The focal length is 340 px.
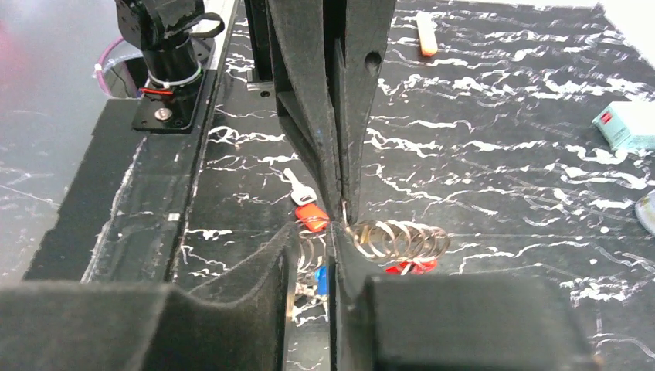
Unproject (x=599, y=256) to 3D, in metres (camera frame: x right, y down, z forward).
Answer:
(0.281, 0.070, 0.343)

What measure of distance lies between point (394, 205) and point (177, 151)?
9.99 inches

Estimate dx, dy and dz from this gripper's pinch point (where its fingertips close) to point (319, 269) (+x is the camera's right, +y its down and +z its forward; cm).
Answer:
(0.0, 5.7, 16.2)

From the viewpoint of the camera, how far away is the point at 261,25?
0.516 ft

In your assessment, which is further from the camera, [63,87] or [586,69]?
[586,69]

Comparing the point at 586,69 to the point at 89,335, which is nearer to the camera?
the point at 89,335

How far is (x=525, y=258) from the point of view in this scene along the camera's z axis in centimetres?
33.6

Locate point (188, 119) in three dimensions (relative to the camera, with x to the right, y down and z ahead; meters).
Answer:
(-0.170, -0.085, 0.407)

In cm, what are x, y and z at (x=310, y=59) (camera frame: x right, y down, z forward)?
(-0.7, -5.5, 14.2)

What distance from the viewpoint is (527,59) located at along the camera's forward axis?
1.785ft

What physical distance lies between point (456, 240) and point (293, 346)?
190mm

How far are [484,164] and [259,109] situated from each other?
0.290m

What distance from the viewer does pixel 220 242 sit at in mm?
323

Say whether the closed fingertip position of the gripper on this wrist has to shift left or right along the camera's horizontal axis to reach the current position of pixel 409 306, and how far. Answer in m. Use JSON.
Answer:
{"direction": "right", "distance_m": 0.017}

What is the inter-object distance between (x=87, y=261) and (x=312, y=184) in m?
0.224

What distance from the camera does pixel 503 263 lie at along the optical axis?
13.04 inches

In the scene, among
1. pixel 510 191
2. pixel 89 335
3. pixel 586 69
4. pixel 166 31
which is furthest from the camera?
pixel 586 69

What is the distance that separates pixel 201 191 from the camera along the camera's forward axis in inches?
14.00

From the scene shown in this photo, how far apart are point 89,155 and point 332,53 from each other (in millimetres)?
349

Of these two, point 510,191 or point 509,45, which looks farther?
point 509,45

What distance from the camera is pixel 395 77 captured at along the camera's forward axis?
49.1 centimetres

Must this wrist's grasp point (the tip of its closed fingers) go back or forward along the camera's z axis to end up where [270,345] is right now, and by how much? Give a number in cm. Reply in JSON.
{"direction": "back", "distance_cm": 4.7}

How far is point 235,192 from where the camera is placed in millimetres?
357

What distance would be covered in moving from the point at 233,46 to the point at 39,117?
265mm

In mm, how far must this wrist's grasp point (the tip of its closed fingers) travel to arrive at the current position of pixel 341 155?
38

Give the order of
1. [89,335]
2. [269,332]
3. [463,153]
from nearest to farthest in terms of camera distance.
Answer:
1. [89,335]
2. [269,332]
3. [463,153]

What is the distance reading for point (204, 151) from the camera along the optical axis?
0.386 meters
